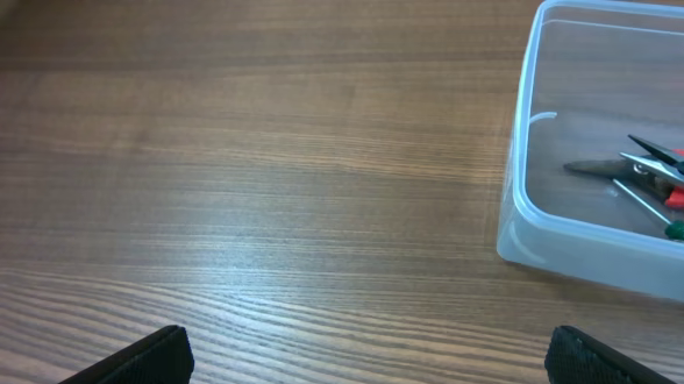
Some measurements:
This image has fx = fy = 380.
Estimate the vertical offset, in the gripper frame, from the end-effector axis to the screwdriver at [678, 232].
Down: 6.8 centimetres.

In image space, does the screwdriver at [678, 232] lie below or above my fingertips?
Above.

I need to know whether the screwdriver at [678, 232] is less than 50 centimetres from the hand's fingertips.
Yes.

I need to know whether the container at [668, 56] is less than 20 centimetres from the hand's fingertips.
No.

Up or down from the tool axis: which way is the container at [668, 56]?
Up.

